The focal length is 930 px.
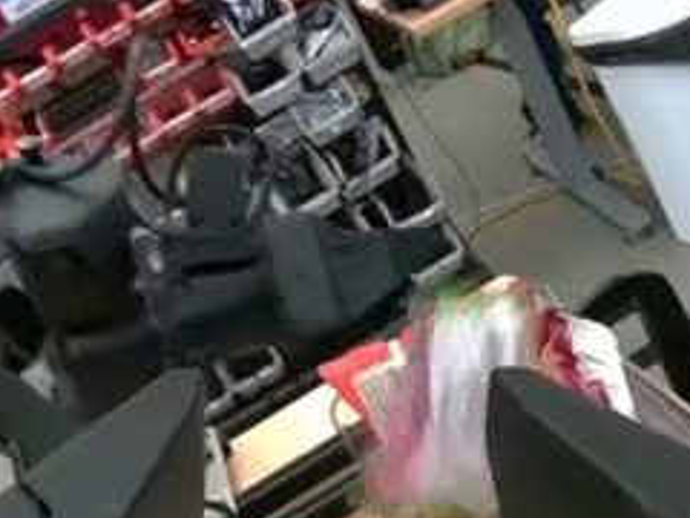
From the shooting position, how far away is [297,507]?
705 mm

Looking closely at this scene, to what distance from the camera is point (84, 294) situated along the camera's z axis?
433 millimetres

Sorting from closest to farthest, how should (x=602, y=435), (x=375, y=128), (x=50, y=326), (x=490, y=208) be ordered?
1. (x=602, y=435)
2. (x=50, y=326)
3. (x=375, y=128)
4. (x=490, y=208)

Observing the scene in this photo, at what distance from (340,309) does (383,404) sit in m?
0.181

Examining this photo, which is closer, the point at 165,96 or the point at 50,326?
the point at 50,326

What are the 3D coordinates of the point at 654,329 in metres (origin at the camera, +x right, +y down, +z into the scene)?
(0.228, 0.052, 0.721)

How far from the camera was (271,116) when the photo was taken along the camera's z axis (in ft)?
7.257

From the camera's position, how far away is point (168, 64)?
213.4cm

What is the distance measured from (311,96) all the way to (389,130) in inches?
8.72

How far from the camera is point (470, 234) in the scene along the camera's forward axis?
9.190 ft

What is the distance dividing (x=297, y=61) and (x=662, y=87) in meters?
0.795

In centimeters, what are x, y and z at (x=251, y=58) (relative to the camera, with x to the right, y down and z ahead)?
(-22.1, -46.1, 213.2)

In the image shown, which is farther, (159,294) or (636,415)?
(636,415)

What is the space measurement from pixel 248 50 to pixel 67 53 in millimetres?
415

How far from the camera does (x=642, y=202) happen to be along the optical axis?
2456 millimetres

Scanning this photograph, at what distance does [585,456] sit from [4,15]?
2.204 meters

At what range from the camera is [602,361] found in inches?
21.20

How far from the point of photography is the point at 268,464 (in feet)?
2.550

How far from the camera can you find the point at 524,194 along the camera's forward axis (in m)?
2.865

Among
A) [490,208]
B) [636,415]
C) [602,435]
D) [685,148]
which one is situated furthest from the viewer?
[490,208]

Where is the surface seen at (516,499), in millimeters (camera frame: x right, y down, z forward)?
(17, 25, 98)

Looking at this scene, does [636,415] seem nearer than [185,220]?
No

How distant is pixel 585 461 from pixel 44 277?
0.375 meters
